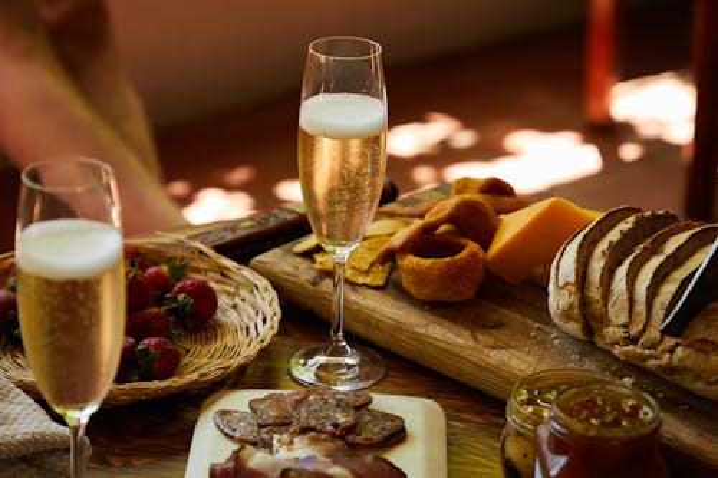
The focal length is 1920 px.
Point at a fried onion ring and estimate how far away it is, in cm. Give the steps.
Position in the image: (441, 267)
Edge pixels: (397, 264), (483, 267)
Size in the image = √((483 - 397)² + (267 - 264)²) = 86 px
Physical size ≈ 6.0 cm
Depth = focal length · physical size / size in the image = 1920 · 6.0 / 86 = 134.0 cm
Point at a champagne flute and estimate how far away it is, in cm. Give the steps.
Position in the image: (341, 185)
Edge pixels: (335, 386), (343, 36)
Size in the image = √((343 - 335)² + (386 - 36)²) = 350 px
Physical size ≈ 22.5 cm
Depth = focal length · physical size / size in the image = 1920 · 22.5 / 350 = 123.4 cm
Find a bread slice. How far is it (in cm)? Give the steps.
Position in the image: (576, 272)
Edge pixels: (559, 327), (609, 210)
Size in the image = √((609 - 559)² + (327 - 210)²) = 127 px
Physical size ≈ 8.6 cm
Depth = focal length · physical size / size in the image = 1920 · 8.6 / 127 = 130.0 cm
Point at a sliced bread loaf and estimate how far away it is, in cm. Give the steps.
Position in the image: (613, 259)
Edge pixels: (586, 317), (646, 211)
Size in the image = √((646 - 586)² + (317 - 211)²) = 122 px
Physical size ≈ 8.2 cm
Depth = focal length · physical size / size in the image = 1920 · 8.2 / 122 = 129.0 cm
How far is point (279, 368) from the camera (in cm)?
130.2
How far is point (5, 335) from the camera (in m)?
1.284
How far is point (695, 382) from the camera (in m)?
1.211
